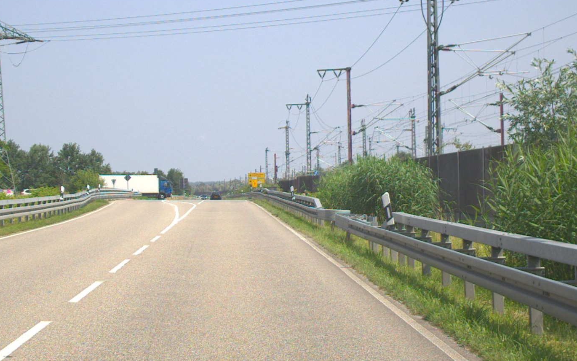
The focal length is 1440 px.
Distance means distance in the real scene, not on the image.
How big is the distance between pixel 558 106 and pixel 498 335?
9001 mm

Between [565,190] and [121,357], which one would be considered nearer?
[121,357]

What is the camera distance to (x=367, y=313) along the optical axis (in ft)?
54.2

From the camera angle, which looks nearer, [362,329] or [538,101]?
[362,329]

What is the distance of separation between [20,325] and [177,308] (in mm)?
2490

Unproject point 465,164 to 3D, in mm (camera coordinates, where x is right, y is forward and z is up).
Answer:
(6592, 54063, 595)

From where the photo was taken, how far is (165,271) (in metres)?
23.8

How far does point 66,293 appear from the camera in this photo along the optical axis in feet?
61.6

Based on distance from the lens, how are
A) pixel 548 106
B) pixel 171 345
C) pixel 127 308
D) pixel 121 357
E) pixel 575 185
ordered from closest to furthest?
pixel 121 357
pixel 171 345
pixel 127 308
pixel 575 185
pixel 548 106

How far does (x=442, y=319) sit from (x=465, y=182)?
39.1 meters

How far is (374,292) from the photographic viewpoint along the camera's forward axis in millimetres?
19696

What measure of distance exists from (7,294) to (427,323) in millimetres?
6105

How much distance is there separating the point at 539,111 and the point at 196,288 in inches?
226

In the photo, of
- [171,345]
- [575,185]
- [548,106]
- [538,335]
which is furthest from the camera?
[548,106]

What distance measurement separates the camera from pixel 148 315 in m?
16.1

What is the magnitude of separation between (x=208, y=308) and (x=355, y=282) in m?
4.94

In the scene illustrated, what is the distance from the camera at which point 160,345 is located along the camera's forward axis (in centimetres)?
1323

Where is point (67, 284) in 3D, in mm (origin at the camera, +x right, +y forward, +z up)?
(-3159, 20526, -1477)

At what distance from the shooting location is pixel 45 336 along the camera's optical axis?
13.8 m

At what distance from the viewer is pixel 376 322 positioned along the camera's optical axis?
50.9 feet

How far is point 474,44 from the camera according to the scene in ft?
219

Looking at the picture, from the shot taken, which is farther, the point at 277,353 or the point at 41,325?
the point at 41,325

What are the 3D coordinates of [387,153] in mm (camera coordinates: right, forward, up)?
(3280, 47917, 880)
